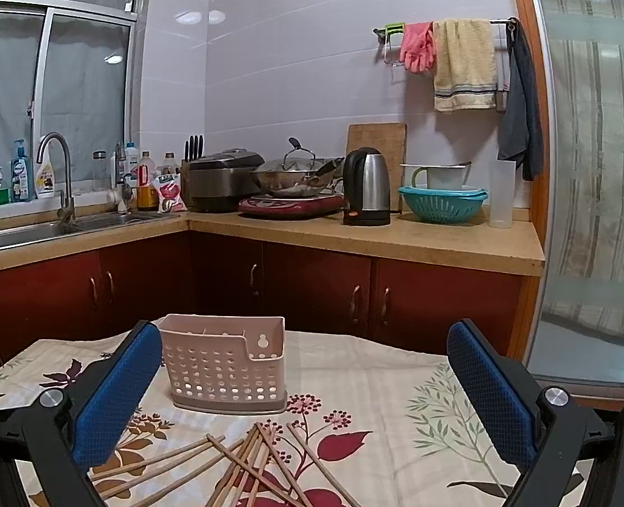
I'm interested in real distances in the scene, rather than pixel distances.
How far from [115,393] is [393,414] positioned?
50.5cm

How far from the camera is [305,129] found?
1.531 metres

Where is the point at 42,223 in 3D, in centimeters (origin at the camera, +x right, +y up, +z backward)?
(-115.8, 10.5, -115.4)

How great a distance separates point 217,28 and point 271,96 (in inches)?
26.38

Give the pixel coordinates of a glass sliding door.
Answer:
(602, 173)

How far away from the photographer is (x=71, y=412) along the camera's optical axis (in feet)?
0.205

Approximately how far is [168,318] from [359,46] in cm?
134.1

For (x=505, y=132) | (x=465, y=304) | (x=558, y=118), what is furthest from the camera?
(x=558, y=118)

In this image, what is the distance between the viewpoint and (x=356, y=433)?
0.460 metres

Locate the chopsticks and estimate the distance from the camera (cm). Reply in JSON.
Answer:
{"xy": [260, 483], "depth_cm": 36.4}

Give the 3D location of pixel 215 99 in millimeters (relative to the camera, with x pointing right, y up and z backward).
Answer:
(-559, 886, -1804)

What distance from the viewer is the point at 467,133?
1.156 meters

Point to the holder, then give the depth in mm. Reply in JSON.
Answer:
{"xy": [227, 370], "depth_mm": 479}

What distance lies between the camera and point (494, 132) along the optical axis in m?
1.098

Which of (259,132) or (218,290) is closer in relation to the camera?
(218,290)

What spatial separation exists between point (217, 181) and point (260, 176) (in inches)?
7.62

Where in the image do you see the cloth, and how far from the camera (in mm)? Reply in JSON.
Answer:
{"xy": [417, 425], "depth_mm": 464}

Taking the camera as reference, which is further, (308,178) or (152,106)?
(152,106)

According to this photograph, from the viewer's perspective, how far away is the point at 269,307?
1.085 m

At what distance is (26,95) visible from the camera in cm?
109.0

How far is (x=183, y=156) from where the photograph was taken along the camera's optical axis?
154.4 cm
